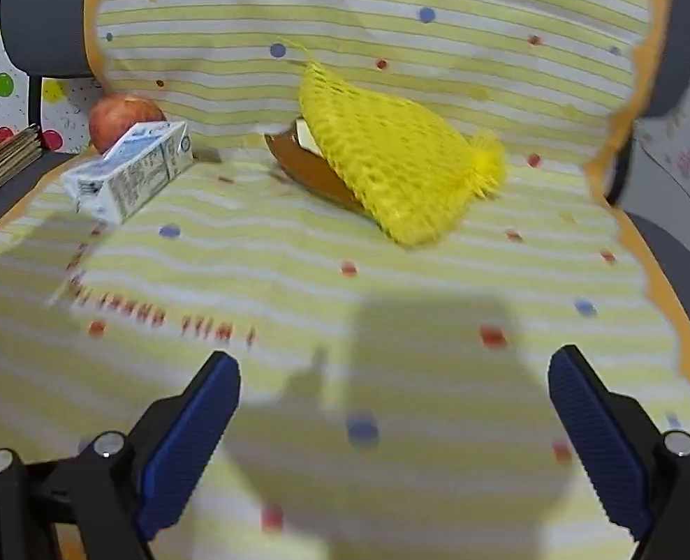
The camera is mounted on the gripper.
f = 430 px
**Question:** Tell me the distance from the viewpoint to the point at (216,130). In inches, please. Use a full sentence.
**Answer:** The distance between the lens and the point at (216,130) is 15.9 inches.

**Question:** What's the front-to-back distance from the point at (592,459) to the point at (399,153), relative to the camera? In inches, please. Use a full sentence.
**Answer:** The range offset of the point at (399,153) beyond the point at (592,459) is 8.7 inches.

**Question:** how far is it the point at (325,349) to the point at (592,459)
In inches, please. Use a full sentence.
**Answer:** The straight-line distance between the point at (325,349) and the point at (592,459) is 6.4 inches.

**Question:** What's the as-the-crow-flies distance from the point at (318,488) to the point at (302,531)? In inches, please. Use a full sentence.
**Answer:** A string stretched from the point at (318,488) to the point at (302,531) would measure 0.8 inches.

**Question:** Distance of the point at (302,531) from the lens? In inches, please. Use a full sentence.
**Answer:** As far as I can tell, the point at (302,531) is 6.3 inches from the camera.

**Question:** Does the point at (325,349) lie farther from the camera than the point at (318,488)? Write 1 for yes and 0 for no.
**Answer:** 1

**Question:** Depth reading at the point at (417,473)? In inches, please. Use a full sentence.
**Answer:** The depth of the point at (417,473) is 7.1 inches.

